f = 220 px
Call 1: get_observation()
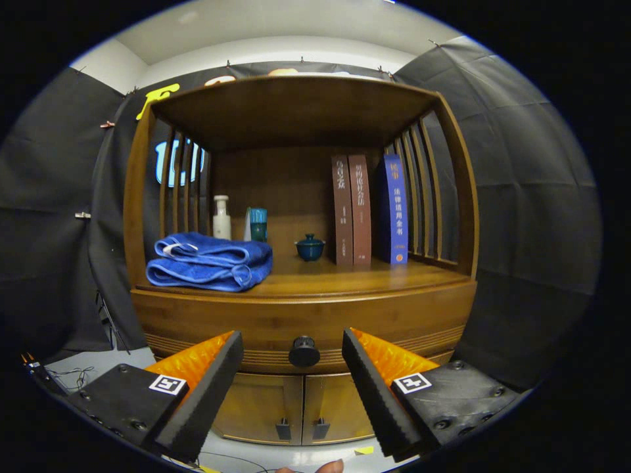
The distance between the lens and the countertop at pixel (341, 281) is 0.320 m.
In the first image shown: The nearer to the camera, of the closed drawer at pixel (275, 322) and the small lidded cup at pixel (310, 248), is the closed drawer.
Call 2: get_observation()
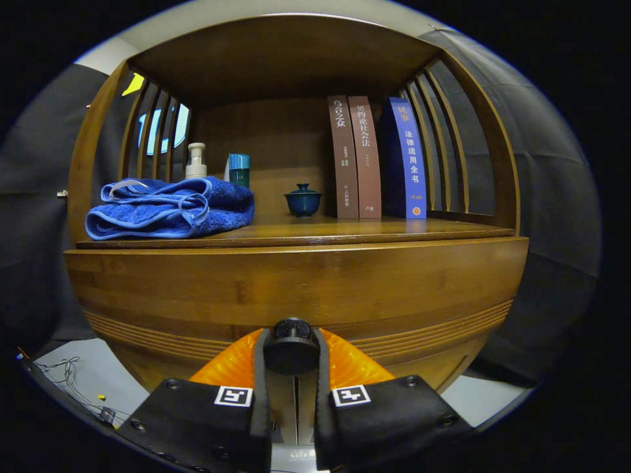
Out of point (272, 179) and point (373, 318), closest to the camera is point (373, 318).
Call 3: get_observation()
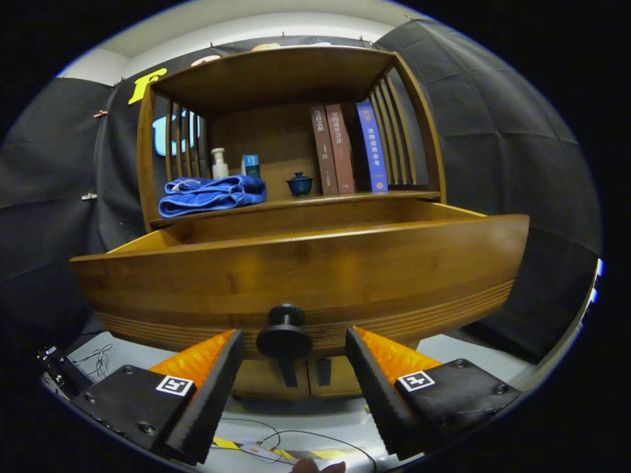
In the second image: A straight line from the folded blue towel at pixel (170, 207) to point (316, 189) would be 0.362 m long.
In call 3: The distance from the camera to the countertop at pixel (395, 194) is 0.325 m.
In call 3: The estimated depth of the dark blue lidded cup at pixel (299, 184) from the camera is 0.532 m.
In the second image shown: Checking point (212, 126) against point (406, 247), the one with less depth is point (406, 247).
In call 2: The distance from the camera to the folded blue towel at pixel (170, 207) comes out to 0.162 m.
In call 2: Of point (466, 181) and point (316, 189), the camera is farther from point (316, 189).
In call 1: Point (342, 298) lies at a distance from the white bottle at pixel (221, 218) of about 0.345 m.
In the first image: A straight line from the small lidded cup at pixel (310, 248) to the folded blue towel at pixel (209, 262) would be 0.252 m long.
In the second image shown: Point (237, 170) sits 0.347 m from the camera.
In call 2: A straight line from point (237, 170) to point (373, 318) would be 0.337 m long.
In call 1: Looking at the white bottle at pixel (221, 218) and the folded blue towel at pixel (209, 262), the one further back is the white bottle.
